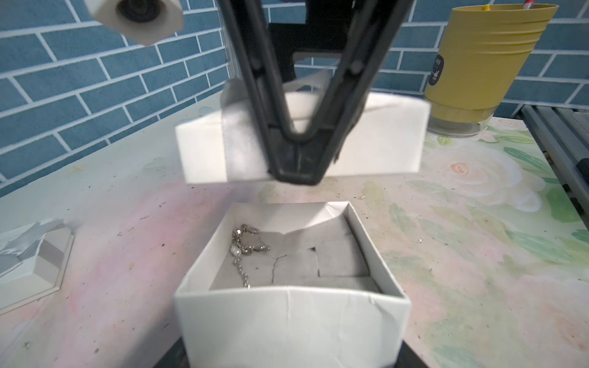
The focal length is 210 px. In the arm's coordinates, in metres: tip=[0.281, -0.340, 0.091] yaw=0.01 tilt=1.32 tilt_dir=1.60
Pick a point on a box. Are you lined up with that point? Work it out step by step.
Box: at (234, 325)
Where the gripper would land if it went straight down: (293, 362)
Gap right in the image ~ -0.013 m
Gap up in the image ~ -0.017 m, after correcting for the viewing angle (in raw pixels, the point is above the landing spot)
Image right, in the arm's axes = (cos(yaw), sin(yaw)) = (cos(0.01), sin(0.01)) = (1.000, 0.010)
Image up, in the arm's axes = (-sin(yaw), cos(yaw)) = (-0.010, 1.000)
Move = gap right * image right + gap up * image up = -0.013 * (1.000, 0.010) + (-0.017) * (-0.010, 1.000) = (-0.013, -0.017) m
Goal = tip + move = (0.281, -0.340) + (-0.013, -0.017) = (0.268, -0.357) m
Length of the move = sqrt((-0.013)**2 + (-0.017)**2) = 0.021 m
Lined up (within 0.02 m)? 0.021 >= 0.02, so no
